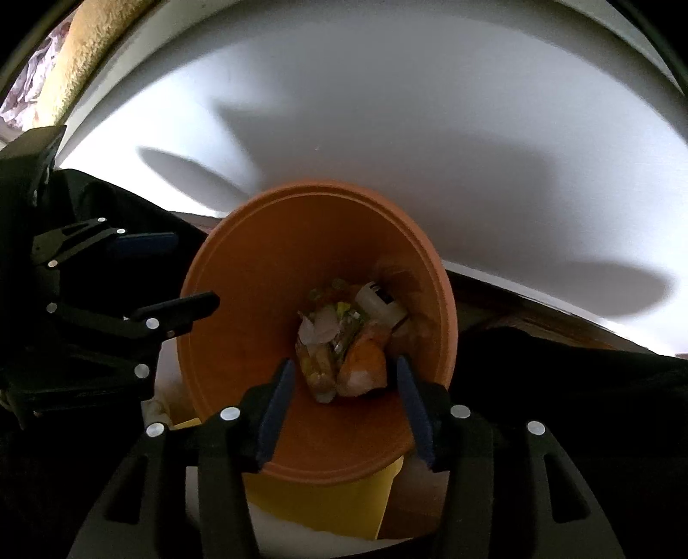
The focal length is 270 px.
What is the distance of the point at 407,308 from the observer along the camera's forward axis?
13.87 inches

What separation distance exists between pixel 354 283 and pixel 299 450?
0.250m

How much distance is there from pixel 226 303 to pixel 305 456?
0.564 feet

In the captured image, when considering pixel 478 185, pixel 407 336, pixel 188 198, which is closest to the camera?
pixel 478 185

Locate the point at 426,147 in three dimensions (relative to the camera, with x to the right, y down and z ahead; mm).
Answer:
(50, -95, 141)

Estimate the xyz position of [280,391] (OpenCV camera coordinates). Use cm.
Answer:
(-2.5, 3.5, 9.4)

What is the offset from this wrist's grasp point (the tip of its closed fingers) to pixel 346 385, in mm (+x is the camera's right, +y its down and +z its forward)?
(-1, 68, 179)

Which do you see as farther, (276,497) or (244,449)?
(276,497)

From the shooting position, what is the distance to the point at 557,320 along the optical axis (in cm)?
30.0

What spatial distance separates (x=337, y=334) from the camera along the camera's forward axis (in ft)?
1.175

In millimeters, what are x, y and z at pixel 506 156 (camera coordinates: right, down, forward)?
(93, -83, 117)

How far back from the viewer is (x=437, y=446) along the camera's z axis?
6.6 centimetres

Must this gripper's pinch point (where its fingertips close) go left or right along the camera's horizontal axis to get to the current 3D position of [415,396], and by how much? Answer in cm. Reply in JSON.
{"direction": "right", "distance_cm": 2.4}

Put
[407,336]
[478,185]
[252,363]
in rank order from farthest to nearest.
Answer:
[407,336] → [252,363] → [478,185]

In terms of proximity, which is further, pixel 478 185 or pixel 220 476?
pixel 478 185

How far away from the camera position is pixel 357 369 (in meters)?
0.300

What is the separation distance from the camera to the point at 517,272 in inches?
10.34

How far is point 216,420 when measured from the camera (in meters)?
0.071

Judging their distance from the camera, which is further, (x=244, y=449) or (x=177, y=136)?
(x=177, y=136)

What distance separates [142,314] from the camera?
99 mm

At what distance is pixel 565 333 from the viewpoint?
30.0 centimetres

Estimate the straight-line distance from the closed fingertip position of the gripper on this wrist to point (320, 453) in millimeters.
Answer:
138

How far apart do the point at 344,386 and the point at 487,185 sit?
264 millimetres

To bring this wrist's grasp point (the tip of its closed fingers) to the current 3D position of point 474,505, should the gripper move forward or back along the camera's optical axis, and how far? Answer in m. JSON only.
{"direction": "back", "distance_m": 0.089}

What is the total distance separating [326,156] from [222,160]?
0.128m

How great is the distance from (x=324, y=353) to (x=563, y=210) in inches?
12.33

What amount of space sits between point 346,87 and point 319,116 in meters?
0.036
